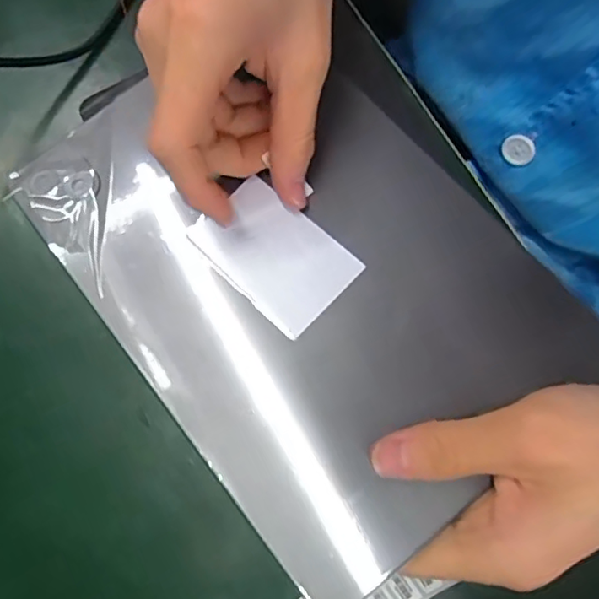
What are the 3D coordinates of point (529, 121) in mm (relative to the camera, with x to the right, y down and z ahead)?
(135, -104, 333)

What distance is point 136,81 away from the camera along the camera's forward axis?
295 mm

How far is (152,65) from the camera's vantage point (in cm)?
21.9

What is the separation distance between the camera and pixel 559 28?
0.957 ft

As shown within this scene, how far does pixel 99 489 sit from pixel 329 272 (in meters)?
0.157

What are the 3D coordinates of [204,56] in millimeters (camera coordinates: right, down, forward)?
(-34, -86, 200)

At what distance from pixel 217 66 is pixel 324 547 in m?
0.187

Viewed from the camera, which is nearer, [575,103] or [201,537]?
[201,537]

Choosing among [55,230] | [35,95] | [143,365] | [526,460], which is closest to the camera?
[526,460]

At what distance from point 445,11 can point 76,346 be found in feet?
0.978

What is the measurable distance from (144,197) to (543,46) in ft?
0.741

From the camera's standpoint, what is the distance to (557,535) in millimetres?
201

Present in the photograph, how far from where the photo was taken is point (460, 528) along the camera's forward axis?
216 mm

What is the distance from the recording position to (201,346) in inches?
9.94

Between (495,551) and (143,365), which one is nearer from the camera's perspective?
(495,551)

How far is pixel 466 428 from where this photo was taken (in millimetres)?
215

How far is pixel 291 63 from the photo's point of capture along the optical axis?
0.754 ft

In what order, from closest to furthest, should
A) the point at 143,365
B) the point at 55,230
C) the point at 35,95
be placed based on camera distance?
the point at 143,365, the point at 55,230, the point at 35,95

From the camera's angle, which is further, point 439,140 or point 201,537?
point 439,140

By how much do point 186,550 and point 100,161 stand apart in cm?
19.5

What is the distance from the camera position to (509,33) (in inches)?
12.55

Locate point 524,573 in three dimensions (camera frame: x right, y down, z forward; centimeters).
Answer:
(8.1, 9.9, 20.2)

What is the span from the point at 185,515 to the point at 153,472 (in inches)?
1.04
